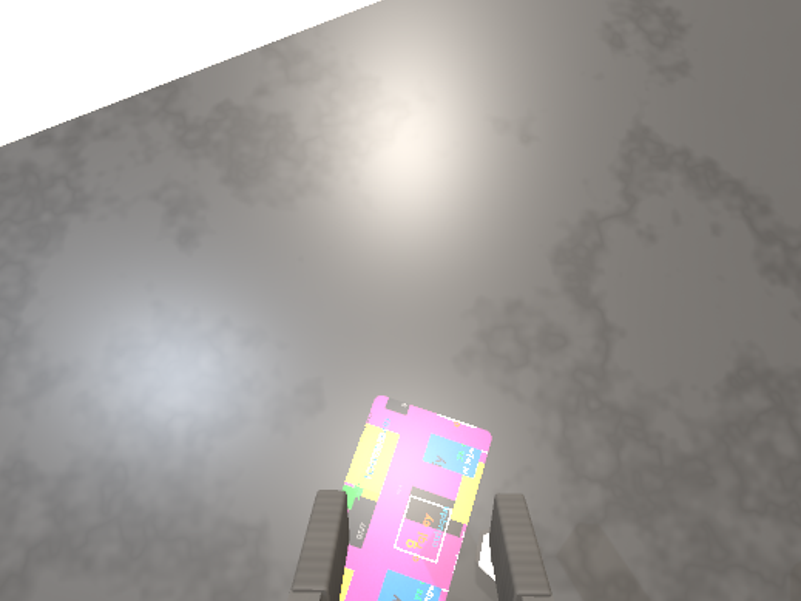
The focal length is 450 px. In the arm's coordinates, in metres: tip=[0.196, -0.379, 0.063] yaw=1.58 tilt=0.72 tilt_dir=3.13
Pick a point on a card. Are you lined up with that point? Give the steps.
Card: at (408, 515)
Where the gripper would land if it went straight down: (414, 499)
Offset right in the picture ~ -0.002 m
Offset up in the picture ~ -0.006 m
Picture right, in the arm's axes = (cos(yaw), sin(yaw)) = (cos(1.58), sin(1.58)) = (-0.009, 1.000)
Picture up, in the arm's axes = (-sin(yaw), cos(yaw)) = (-1.000, -0.009)
Move = offset right * picture right + offset up * picture up = -0.002 * (-0.009, 1.000) + (-0.006) * (-1.000, -0.009) = (0.006, -0.002) m
Goal = tip + move = (0.196, -0.379) + (0.006, -0.002) = (0.202, -0.381) m
Distance to move = sqrt(0.006**2 + (-0.002)**2) = 0.006 m
Lined up (within 0.02 m)? 0.006 < 0.02, so yes
